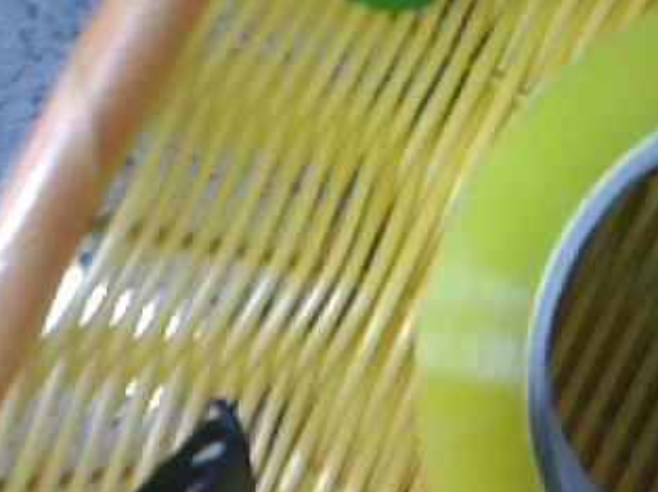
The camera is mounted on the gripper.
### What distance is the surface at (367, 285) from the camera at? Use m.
0.192 m

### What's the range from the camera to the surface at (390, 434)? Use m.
0.194 m

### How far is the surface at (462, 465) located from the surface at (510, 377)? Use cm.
1.4 cm

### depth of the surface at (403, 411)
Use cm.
19.4 cm

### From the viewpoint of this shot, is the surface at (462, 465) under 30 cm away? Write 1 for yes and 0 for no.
1

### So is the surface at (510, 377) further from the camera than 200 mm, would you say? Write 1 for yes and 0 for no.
0

